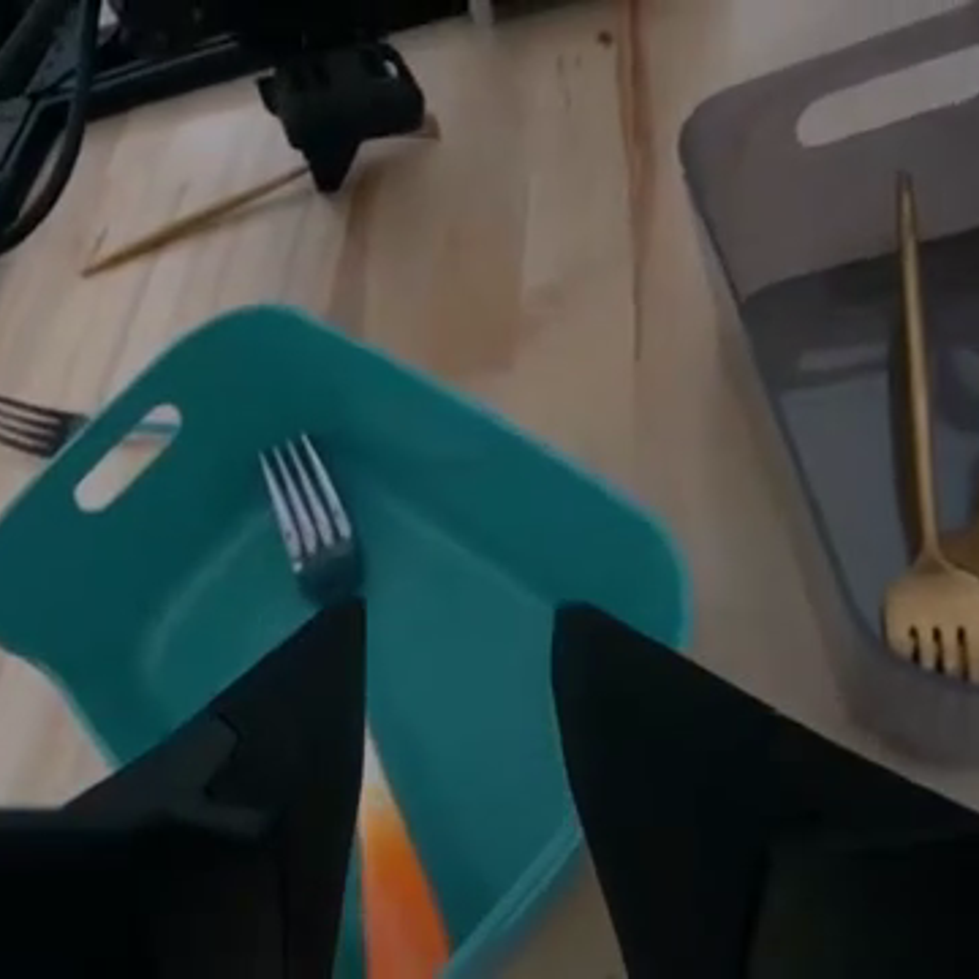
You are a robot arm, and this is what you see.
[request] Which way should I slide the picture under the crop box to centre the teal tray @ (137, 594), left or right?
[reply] right
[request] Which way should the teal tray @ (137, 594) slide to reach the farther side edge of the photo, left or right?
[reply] right
